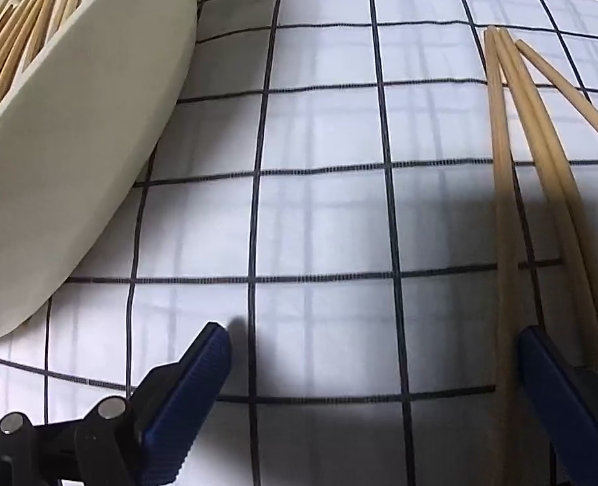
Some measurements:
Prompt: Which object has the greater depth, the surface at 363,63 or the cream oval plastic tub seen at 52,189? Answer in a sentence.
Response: Measured from the camera, the farther of the surface at 363,63 and the cream oval plastic tub seen at 52,189 is the surface at 363,63.

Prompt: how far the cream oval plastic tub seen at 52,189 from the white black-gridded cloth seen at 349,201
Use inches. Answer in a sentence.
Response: A string stretched from the cream oval plastic tub seen at 52,189 to the white black-gridded cloth seen at 349,201 would measure 3.8 inches.

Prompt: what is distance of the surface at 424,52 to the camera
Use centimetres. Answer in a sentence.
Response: The distance between the lens and the surface at 424,52 is 15.0 centimetres.

